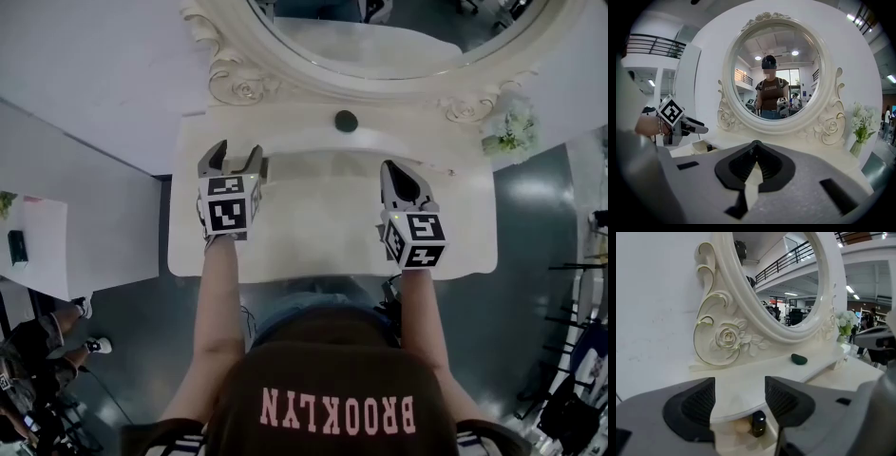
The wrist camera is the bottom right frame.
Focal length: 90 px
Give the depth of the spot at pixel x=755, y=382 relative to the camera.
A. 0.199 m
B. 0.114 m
A
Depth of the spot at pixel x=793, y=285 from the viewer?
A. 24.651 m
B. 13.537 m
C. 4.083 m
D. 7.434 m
C
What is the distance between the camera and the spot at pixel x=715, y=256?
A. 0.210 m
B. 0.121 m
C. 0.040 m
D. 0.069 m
B
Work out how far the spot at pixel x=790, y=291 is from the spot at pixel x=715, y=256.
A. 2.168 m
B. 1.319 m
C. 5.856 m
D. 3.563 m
C
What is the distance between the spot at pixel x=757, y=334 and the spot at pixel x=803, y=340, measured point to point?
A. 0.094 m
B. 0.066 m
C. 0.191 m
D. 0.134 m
C
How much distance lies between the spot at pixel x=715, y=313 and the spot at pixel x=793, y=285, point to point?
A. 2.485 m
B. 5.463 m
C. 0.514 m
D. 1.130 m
B
